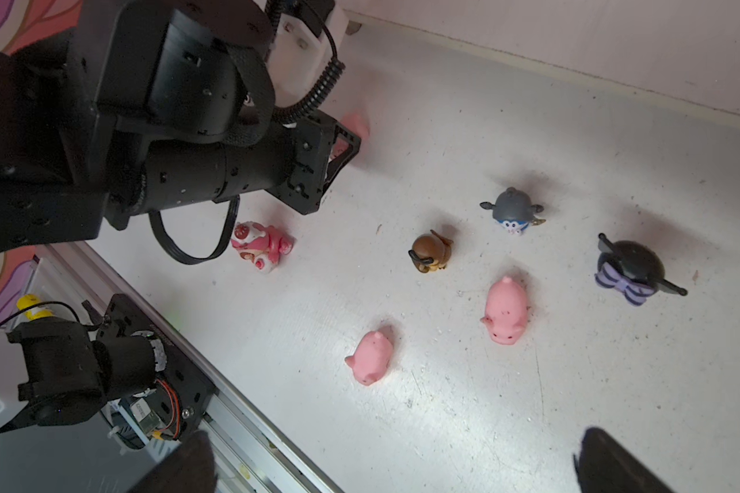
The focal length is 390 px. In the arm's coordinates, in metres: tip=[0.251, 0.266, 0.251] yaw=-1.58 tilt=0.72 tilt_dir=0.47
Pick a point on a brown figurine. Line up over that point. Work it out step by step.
Brown figurine: at (430, 252)
Going straight down, the gripper lands at: (506, 347)
Offset right in the image: about -0.053 m
Offset up in the image: about 0.071 m
Image right, in the arm's axes = (cos(yaw), sin(yaw)) = (cos(-1.58), sin(-1.58)) = (-0.009, -1.000)
Image up, in the arm's axes = (-sin(yaw), cos(yaw)) = (1.000, -0.009)
Move = offset right * image right + offset up * image up = -0.053 * (-0.009, -1.000) + 0.071 * (1.000, -0.009) = (0.071, 0.052) m
New position = tip + move = (0.251, 0.266) + (0.071, 0.052) = (0.322, 0.318) m
Distance to move = sqrt(0.071^2 + 0.052^2) = 0.088 m
Lined up before the move (within 0.02 m)? 0.088 >= 0.02, so no
